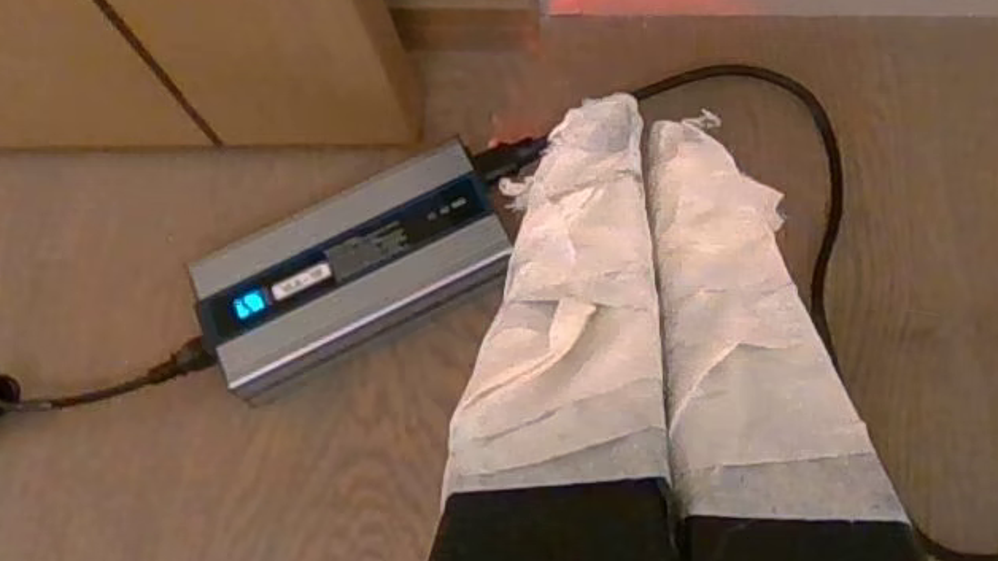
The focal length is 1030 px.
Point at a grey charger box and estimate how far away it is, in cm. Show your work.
Pixel: (401, 243)
Endpoints: (208, 341), (490, 206)
Apparent size = sqrt((490 - 208)**2 + (341 - 206)**2) = 313 px
Physical size ~ 22.3 cm
Depth = focal length * physical size / apparent size = 1030 * 22.3 / 313 = 73.4 cm
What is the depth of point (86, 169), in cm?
87.4
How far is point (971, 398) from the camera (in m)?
0.719
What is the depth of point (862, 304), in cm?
75.4
